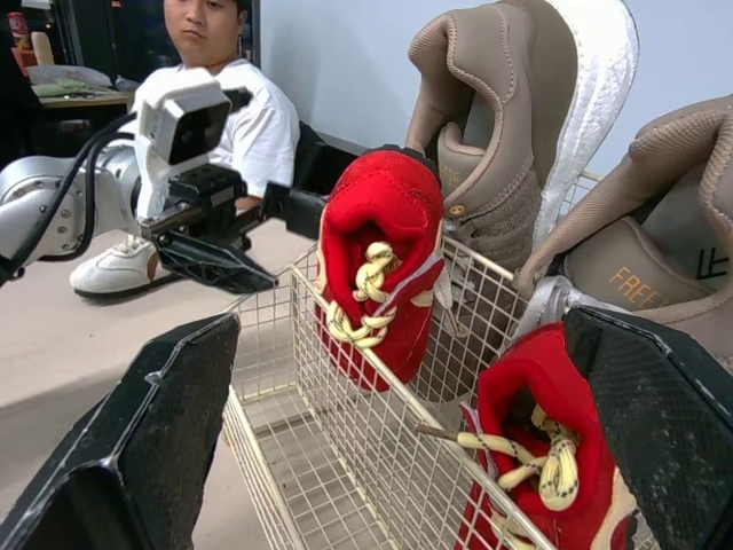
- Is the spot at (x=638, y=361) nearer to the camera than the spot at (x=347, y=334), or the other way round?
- The spot at (x=638, y=361), I think.
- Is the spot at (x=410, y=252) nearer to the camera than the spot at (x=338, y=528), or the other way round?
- The spot at (x=410, y=252), I think.
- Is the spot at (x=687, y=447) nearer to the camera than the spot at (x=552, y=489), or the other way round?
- The spot at (x=687, y=447), I think.
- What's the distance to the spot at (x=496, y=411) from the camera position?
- That's 176 millimetres.
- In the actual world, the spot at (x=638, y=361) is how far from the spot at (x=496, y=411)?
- Roughly 108 millimetres in a straight line.
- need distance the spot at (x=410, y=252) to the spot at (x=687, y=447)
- ~155 millimetres
